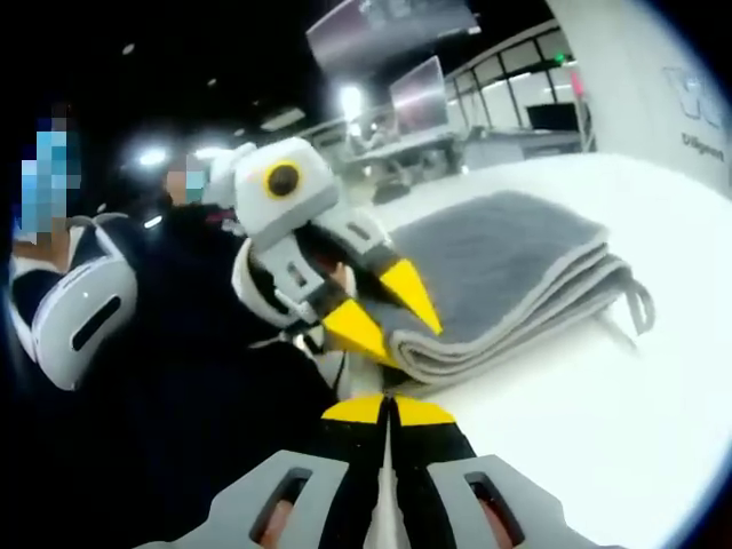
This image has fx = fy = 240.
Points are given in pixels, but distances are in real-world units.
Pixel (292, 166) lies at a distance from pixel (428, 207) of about 34.7 cm.
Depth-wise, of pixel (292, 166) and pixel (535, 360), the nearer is pixel (535, 360).
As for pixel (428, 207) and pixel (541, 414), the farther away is pixel (428, 207).
